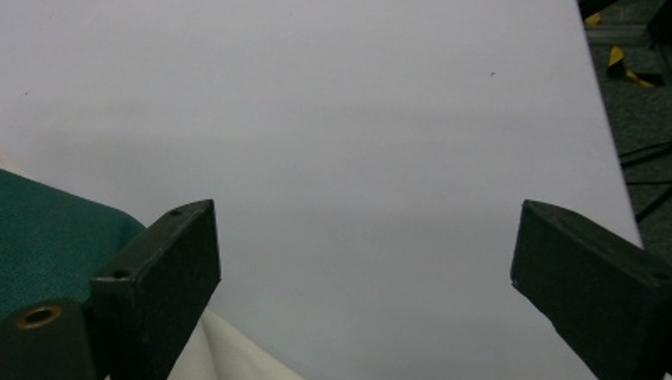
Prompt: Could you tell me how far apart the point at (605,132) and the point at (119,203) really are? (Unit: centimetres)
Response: Approximately 25.8 centimetres.

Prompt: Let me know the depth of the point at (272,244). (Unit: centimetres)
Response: Approximately 17.5 centimetres.

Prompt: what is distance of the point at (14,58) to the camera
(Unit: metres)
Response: Approximately 0.280 metres.

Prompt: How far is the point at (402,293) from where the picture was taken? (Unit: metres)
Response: Approximately 0.157 metres.

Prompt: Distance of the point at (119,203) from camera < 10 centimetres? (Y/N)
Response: N.

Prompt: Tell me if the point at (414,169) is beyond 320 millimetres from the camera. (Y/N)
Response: N.

